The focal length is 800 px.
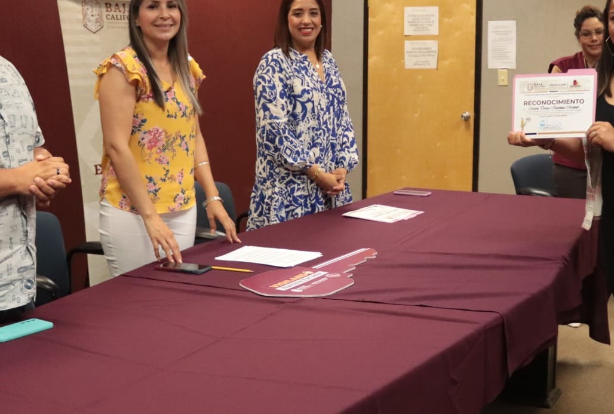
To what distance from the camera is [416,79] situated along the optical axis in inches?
254

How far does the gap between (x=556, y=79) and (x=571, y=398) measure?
4.58 ft

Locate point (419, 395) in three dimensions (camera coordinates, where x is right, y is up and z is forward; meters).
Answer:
(0.21, -0.36, 1.54)

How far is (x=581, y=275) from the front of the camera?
2708 mm

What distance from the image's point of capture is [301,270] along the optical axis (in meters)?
2.22

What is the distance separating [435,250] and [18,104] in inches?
50.7

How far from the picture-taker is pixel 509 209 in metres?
3.29

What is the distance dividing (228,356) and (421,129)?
16.9 ft

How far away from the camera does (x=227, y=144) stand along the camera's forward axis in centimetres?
532

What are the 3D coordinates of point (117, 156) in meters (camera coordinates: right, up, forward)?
(-0.57, 0.15, 2.42)

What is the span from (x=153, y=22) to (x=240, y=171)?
3.02 meters

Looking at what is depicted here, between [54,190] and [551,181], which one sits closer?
[54,190]

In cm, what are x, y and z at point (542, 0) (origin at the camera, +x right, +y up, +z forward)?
(177, 156, 603)

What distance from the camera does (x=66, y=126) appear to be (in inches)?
154

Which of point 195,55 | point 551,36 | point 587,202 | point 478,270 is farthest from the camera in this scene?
point 551,36

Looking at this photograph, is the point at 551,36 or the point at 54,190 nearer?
the point at 54,190

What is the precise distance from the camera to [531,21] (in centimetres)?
608

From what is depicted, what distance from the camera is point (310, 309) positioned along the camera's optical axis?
6.14 ft

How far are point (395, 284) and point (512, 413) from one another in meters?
1.34

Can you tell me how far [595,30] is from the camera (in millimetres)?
3959

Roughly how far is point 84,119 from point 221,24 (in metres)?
1.49

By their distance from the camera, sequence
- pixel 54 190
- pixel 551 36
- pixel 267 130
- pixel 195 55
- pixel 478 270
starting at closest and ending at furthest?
pixel 54 190 < pixel 478 270 < pixel 267 130 < pixel 195 55 < pixel 551 36
